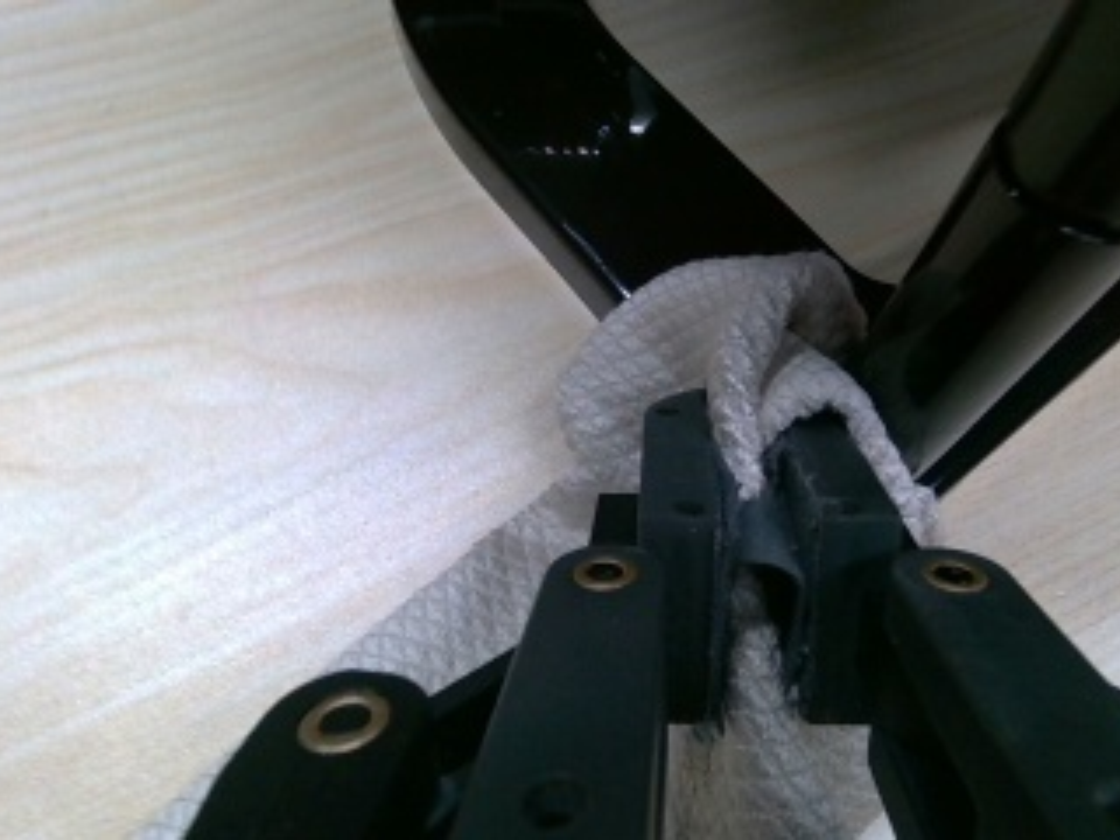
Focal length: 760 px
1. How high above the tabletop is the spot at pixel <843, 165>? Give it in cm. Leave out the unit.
0.0
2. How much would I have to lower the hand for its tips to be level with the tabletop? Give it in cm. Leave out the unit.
1.6
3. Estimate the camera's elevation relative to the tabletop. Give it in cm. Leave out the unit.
11.9
